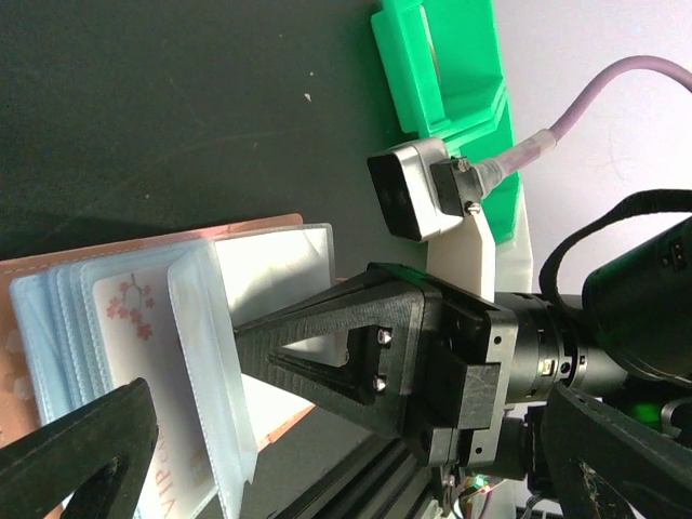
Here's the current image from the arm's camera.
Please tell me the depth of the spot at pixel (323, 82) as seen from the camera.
approx. 27 cm
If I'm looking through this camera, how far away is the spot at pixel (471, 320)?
approx. 16 cm
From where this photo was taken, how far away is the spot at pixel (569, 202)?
approx. 70 cm
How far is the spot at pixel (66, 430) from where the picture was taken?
approx. 7 cm
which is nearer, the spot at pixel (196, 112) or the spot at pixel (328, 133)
the spot at pixel (196, 112)
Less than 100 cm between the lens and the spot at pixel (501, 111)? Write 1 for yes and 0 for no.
1
